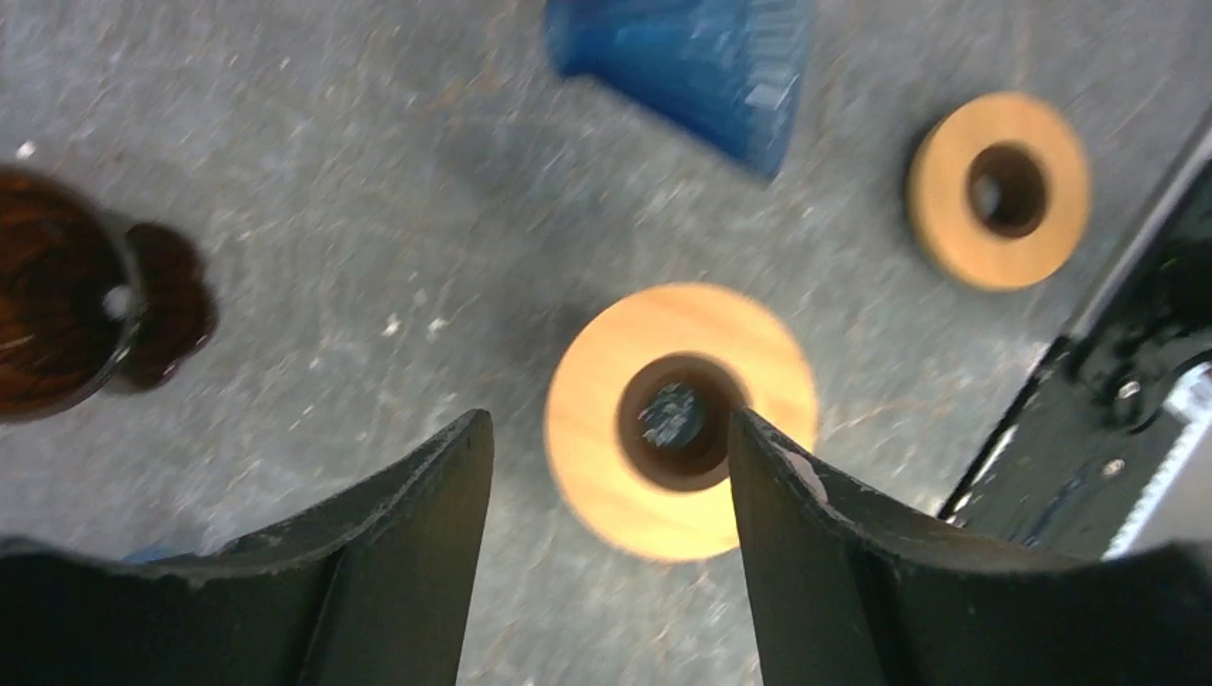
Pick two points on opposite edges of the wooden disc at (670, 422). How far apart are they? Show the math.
Physical size ≈ 12.0 cm
Edges: (591, 528), (758, 306)
Apparent size = √((758 - 591)² + (528 - 306)²) = 278 px
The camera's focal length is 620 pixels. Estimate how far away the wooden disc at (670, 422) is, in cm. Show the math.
Distance = focal length × physical size / apparent size = 620 × 12.0 / 278 = 26.8 cm
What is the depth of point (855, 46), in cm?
39.1
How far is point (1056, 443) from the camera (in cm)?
41.8
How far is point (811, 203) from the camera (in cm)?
38.8
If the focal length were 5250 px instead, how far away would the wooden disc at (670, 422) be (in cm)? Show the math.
Distance = focal length × physical size / apparent size = 5250 × 12.0 / 278 = 226.6 cm
